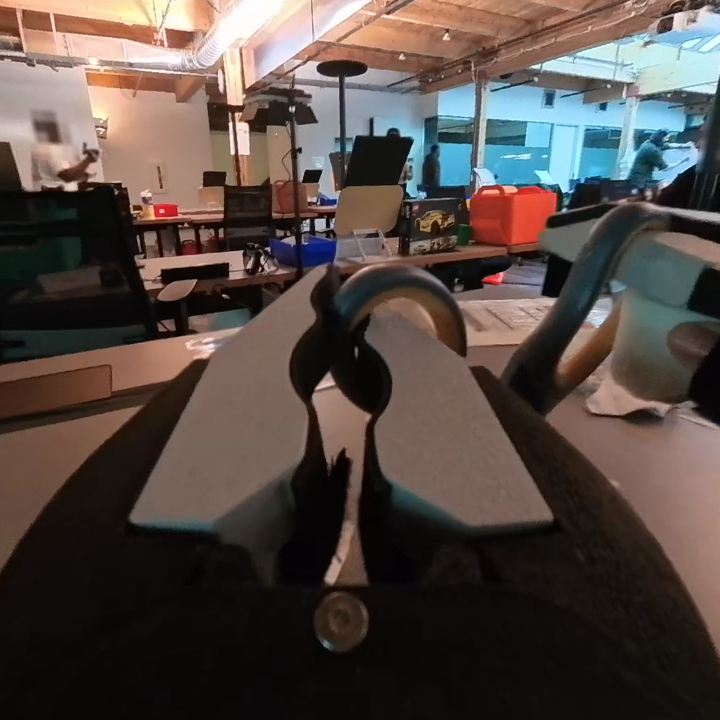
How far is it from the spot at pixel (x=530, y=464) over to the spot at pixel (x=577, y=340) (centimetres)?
Approximately 53.1 cm

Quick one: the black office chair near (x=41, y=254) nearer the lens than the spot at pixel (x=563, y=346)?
No

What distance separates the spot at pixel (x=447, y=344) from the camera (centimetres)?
Approximately 13.5 cm

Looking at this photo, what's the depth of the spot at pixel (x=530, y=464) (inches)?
Approximately 3.0 in

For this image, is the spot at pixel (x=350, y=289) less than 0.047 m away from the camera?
No

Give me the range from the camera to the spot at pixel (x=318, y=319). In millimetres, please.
Approximately 109 mm

